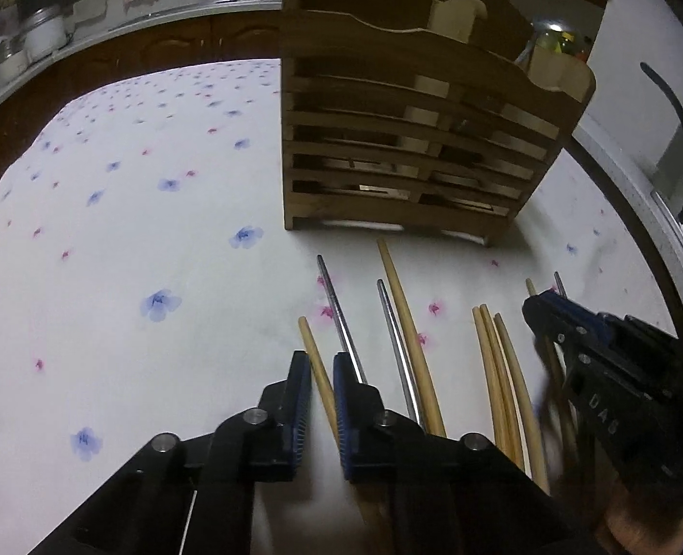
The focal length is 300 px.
Can you tell how far the spot at <429, 136> is from the camera?
Answer:
118 mm.
Work out how far the spot at <275, 335> is from the camera's viewpoint.
Answer:
128 mm.
Say the depth of the spot at <424, 206>.
Answer:
156 mm.
Depth-wise, which is further back, the spot at <561, 365> or the spot at <199, 146>?
Answer:
The spot at <199, 146>.
Can you tell me whether the spot at <295, 354> or the spot at <301, 241> is closer to the camera?
Answer:
The spot at <295, 354>.
Taking depth into account, what's the distance between the spot at <561, 365> and the spot at <295, 354>?
Answer:
159 mm.
what is distance between the spot at <301, 241> and the spot at <275, 335>
Answer:
55 mm.
